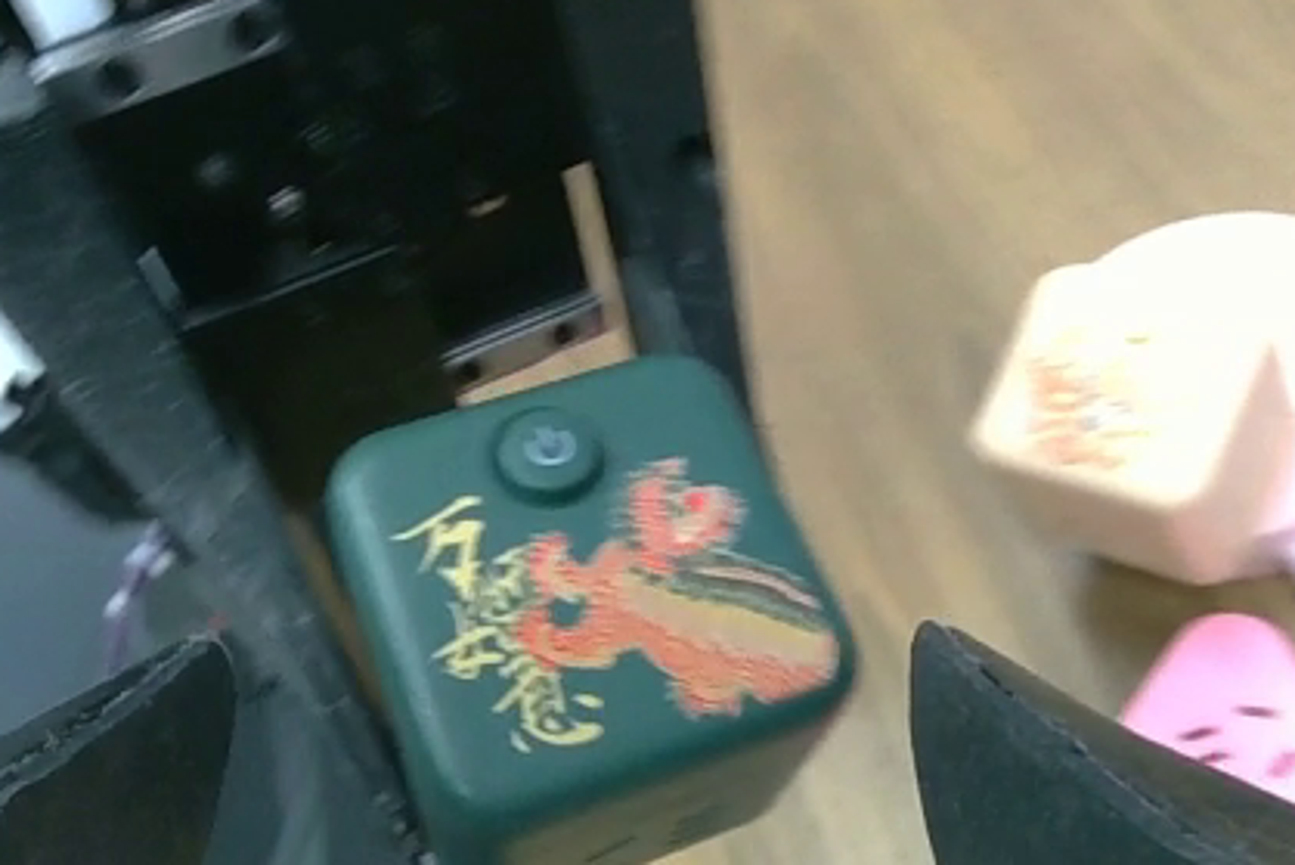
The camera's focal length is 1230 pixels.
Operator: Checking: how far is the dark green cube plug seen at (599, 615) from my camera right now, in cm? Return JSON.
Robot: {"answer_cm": 14.9}
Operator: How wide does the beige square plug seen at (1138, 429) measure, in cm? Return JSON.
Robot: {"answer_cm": 7.5}
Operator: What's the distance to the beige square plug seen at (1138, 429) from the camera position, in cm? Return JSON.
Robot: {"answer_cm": 27.6}
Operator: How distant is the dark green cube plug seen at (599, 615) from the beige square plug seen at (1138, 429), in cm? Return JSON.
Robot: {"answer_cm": 17.8}
